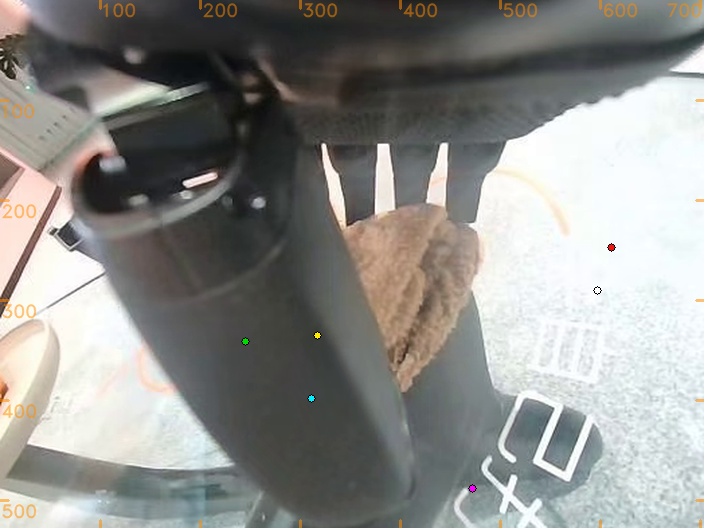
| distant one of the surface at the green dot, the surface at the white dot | the surface at the white dot |
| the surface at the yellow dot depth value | 60 millimeters |
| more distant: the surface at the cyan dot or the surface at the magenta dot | the surface at the magenta dot |
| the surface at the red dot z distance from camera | 149 millimeters |
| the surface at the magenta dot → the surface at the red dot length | 102 millimeters |
